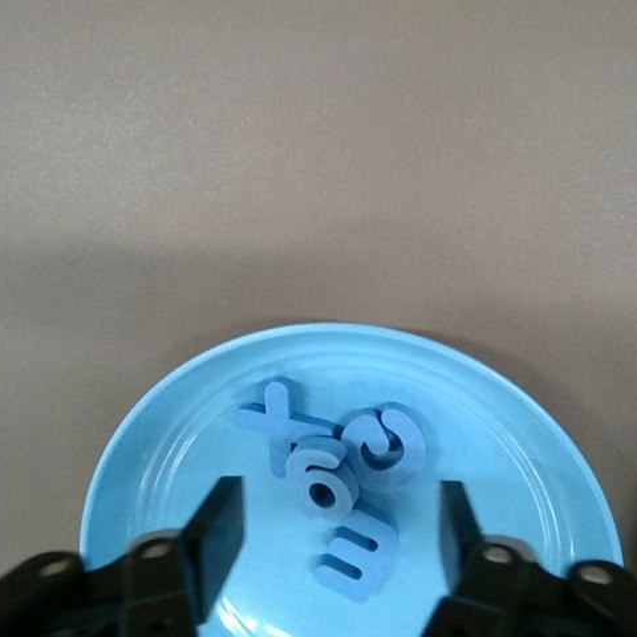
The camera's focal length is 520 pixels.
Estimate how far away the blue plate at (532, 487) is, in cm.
17.9
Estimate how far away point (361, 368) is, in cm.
18.5
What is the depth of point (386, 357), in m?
0.180
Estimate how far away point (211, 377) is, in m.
0.182
